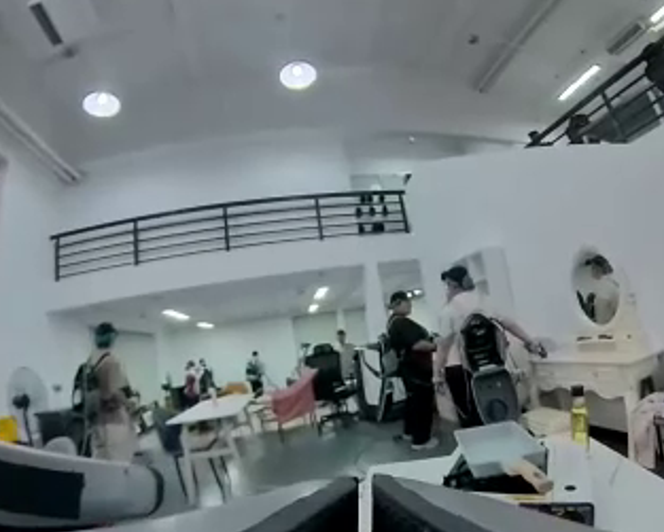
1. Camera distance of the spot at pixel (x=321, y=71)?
about 18.8ft
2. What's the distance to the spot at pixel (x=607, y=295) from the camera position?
about 6.3ft
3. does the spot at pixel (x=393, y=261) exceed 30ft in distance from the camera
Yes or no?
no
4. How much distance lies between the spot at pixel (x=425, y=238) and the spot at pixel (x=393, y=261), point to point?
about 2.2ft
